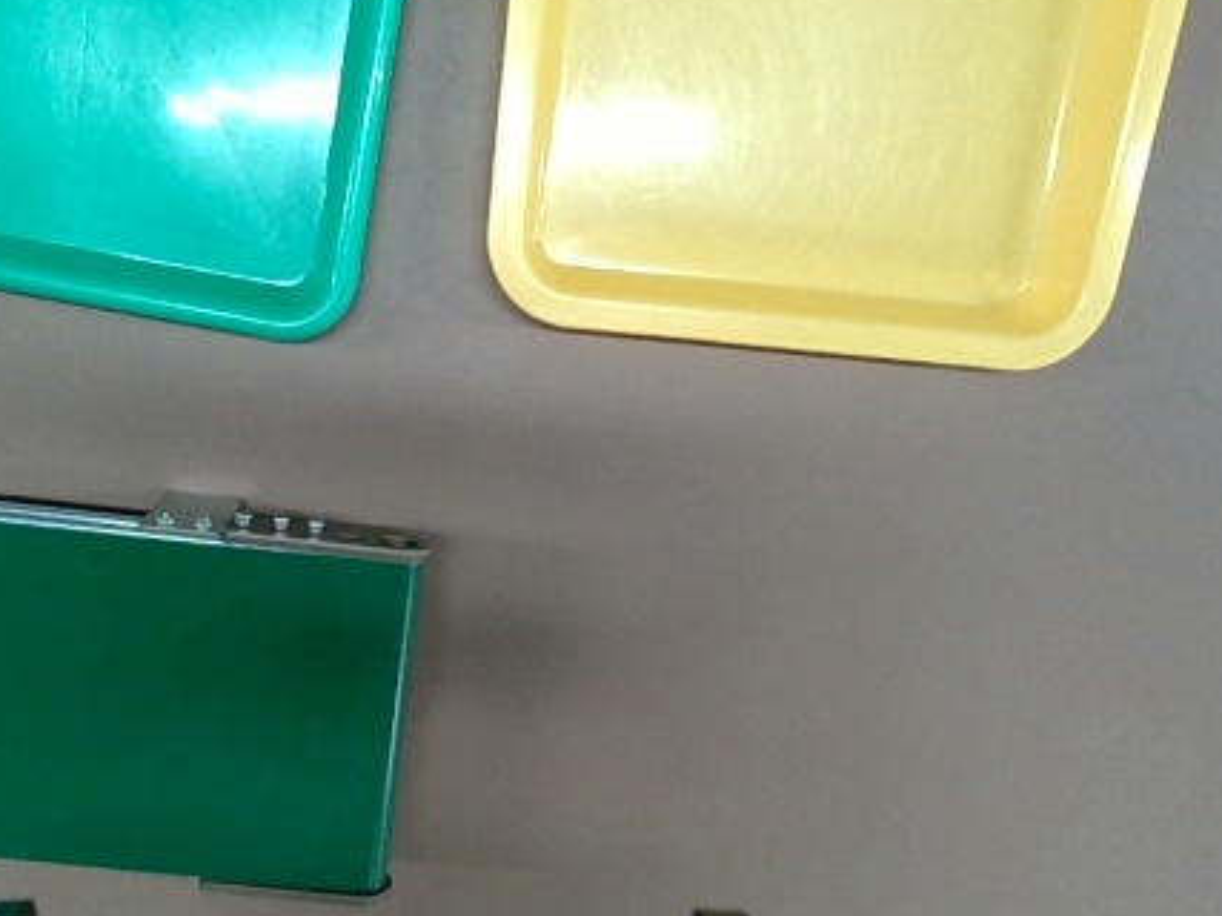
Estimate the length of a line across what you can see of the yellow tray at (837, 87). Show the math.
Real size ≈ 26.2 cm
Opposite edges: (508, 51), (1158, 110)
Apparent size = √((1158 - 508)² + (110 - 51)²) = 653 px
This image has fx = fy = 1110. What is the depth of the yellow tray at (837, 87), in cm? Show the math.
Depth = focal length · real size / apparent size = 1110 · 26.2 / 653 = 44.5 cm
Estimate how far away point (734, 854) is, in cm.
55.4
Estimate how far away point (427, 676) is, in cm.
52.6
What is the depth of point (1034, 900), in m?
0.563
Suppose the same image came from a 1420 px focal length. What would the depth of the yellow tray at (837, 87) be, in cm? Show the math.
Depth = focal length · real size / apparent size = 1420 · 26.2 / 653 = 57.0 cm
